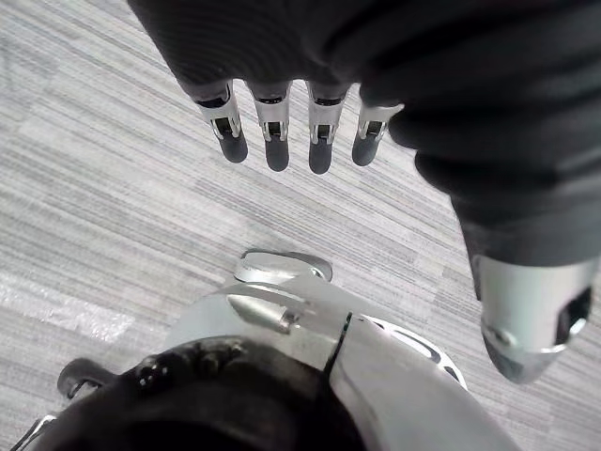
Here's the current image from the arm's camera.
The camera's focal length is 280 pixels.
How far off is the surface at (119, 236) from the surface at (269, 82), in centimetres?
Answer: around 54.1 centimetres
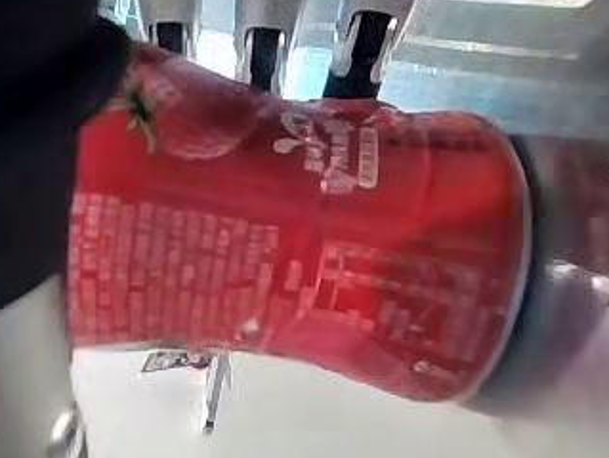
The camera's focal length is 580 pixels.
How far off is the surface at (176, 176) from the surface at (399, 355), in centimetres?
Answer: around 6.9 centimetres
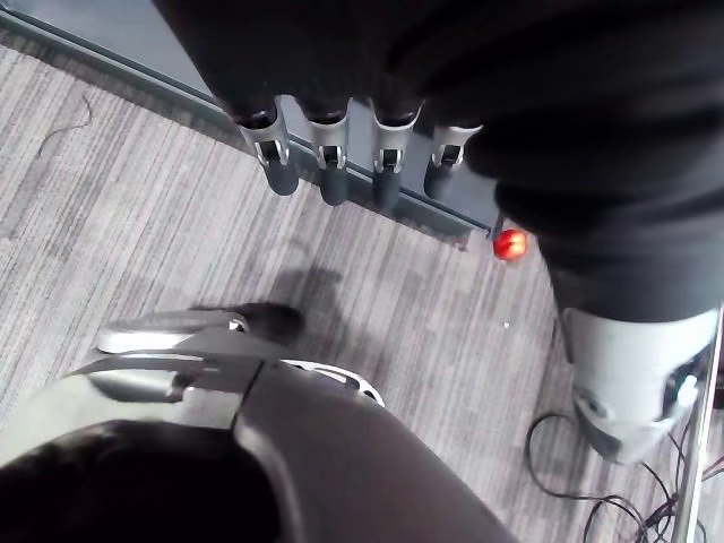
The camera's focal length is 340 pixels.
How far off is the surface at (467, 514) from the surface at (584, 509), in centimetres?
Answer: around 78.2 centimetres
